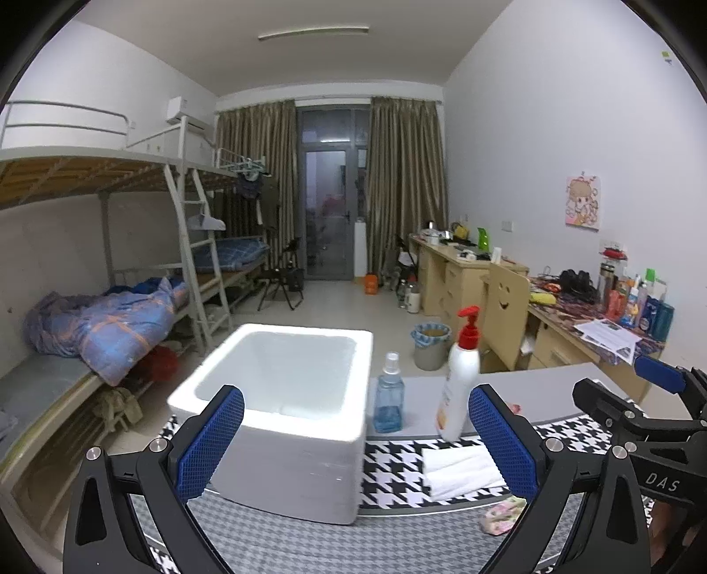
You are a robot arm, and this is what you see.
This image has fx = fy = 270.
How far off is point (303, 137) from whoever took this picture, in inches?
~133 inches

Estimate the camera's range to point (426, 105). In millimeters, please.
~3058 millimeters

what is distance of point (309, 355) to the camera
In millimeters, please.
~341 millimeters

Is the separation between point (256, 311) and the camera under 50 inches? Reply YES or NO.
NO

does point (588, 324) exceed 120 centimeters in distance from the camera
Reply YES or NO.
NO

